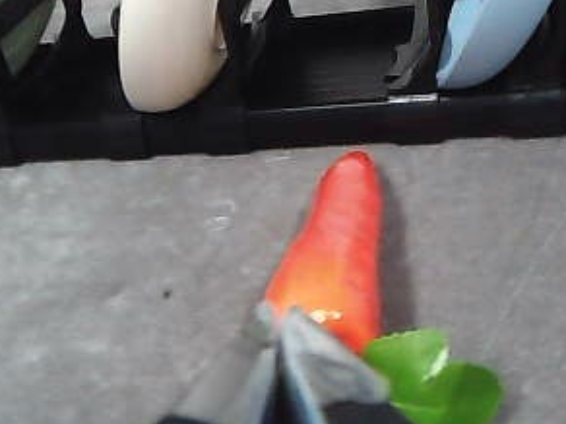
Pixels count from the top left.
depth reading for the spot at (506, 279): 32.0 centimetres
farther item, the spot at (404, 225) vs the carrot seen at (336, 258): The spot at (404, 225)
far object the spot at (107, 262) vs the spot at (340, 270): The spot at (107, 262)
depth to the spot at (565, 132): 38.4 centimetres
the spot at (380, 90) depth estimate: 44.2 centimetres
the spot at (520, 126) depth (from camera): 38.8 centimetres
